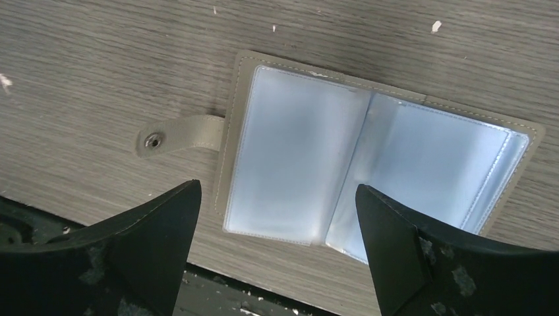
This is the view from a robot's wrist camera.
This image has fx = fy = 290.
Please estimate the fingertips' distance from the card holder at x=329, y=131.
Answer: 4.3 cm
